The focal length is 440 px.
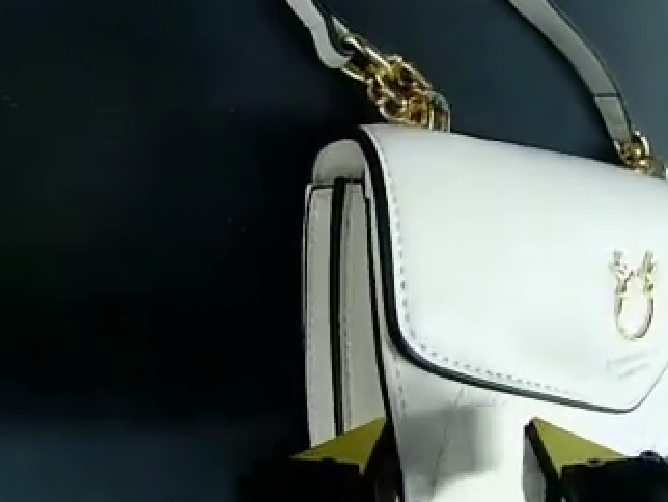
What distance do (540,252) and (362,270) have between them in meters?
0.050

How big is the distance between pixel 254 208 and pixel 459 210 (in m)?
0.063

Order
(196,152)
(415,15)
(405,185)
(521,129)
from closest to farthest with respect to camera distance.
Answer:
(405,185), (196,152), (415,15), (521,129)

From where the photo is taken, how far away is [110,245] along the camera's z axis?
11.8 centimetres

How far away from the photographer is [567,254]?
0.381 feet

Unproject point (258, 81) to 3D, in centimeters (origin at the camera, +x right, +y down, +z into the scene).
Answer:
(-2.6, -5.3, 13.2)

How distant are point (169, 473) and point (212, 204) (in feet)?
0.287

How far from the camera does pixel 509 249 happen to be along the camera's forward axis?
0.108m

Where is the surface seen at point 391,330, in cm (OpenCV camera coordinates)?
(1.3, 1.8, 10.0)

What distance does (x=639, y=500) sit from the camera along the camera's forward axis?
0.058 meters

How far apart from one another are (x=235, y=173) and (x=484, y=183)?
7.3 cm

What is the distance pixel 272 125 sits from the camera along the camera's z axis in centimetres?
13.5

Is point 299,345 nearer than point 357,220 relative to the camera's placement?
No

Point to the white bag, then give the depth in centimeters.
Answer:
[521, 274], 10.9 centimeters

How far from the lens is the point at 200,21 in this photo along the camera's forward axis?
4.81 inches

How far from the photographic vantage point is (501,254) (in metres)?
0.107

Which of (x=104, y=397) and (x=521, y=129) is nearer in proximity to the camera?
(x=104, y=397)

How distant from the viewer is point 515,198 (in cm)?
11.0
